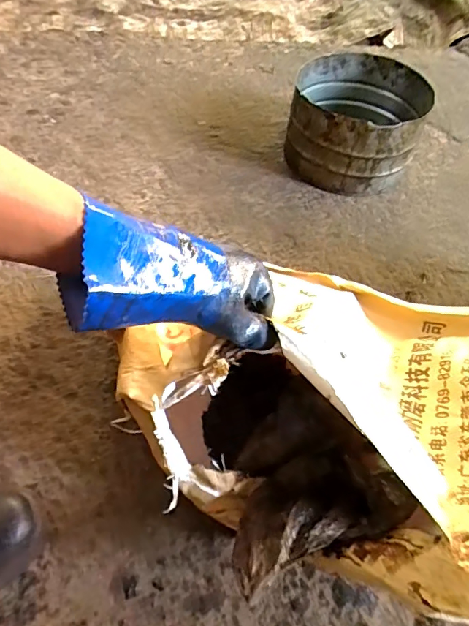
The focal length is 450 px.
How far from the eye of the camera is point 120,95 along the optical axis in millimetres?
1048

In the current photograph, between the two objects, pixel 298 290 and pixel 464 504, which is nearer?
pixel 464 504

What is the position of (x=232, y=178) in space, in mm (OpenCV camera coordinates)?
(-4, -268, 895)

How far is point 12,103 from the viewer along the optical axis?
1.002 m

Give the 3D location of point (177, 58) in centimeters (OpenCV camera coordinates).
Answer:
(-14.8, -65.7, 116.4)

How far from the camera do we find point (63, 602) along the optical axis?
0.469 metres

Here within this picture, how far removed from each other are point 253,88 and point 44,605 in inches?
43.07

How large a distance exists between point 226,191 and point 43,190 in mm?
591

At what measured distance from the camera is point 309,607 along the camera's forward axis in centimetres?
47.3

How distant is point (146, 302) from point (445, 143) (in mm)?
968

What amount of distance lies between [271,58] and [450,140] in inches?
19.85

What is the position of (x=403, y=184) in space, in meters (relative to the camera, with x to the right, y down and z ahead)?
(0.343, -0.260, 0.915)

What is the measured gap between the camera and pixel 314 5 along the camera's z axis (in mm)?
1868

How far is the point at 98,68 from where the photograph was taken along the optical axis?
3.633ft

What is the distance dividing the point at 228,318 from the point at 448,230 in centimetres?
64.0

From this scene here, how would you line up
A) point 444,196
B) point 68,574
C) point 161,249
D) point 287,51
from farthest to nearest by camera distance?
point 287,51
point 444,196
point 68,574
point 161,249

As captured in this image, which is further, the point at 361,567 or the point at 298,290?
the point at 298,290

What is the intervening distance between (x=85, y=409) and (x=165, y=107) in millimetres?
734

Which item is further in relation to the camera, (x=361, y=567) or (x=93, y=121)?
(x=93, y=121)

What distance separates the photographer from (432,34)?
5.551 feet

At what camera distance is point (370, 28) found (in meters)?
1.583

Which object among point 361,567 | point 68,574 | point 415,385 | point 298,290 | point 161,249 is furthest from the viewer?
point 298,290

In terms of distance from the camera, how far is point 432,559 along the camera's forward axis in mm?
365
